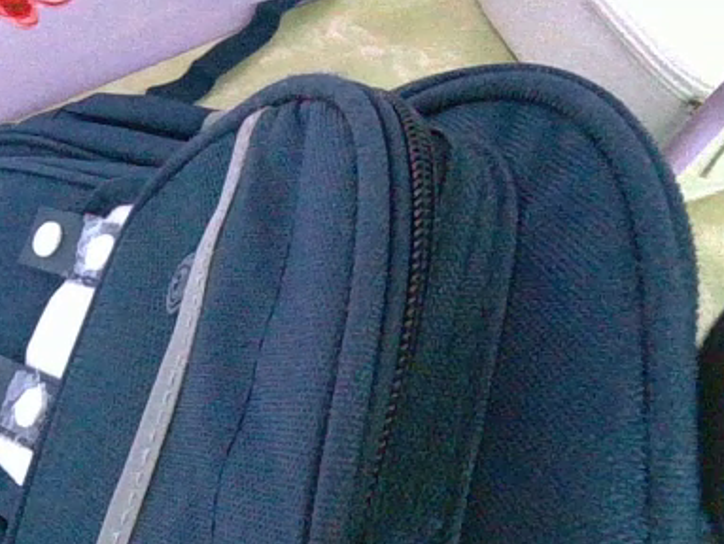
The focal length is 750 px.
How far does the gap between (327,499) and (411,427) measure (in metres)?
0.02

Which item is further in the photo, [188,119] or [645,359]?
[188,119]

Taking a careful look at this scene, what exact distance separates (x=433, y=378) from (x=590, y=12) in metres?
0.35

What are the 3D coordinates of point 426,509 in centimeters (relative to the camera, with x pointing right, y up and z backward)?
(0.9, -3.3, -10.2)

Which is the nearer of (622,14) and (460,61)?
(622,14)

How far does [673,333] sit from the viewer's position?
0.321 feet

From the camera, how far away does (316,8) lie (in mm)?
516

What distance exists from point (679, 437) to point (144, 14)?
0.46 m

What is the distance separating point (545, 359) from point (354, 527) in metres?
0.04

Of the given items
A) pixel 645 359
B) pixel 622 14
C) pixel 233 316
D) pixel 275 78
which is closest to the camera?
pixel 645 359

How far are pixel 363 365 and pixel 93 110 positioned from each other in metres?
0.36

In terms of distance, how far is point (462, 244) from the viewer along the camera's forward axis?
0.12 metres

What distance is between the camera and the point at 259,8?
0.51 m

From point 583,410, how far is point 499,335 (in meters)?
0.02

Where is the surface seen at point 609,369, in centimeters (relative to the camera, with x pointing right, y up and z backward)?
(3.3, -1.3, -10.0)

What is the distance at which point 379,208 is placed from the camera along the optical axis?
4.21 inches

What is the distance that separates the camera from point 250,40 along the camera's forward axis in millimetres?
500

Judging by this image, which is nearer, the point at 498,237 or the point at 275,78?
the point at 498,237

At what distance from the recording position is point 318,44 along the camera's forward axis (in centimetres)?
49.9

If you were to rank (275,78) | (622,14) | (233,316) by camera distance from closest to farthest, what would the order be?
(233,316) < (622,14) < (275,78)

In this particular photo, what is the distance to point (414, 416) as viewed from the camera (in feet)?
0.34

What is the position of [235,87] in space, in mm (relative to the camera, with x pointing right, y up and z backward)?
(-82, 117, -480)

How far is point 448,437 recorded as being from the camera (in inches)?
4.16
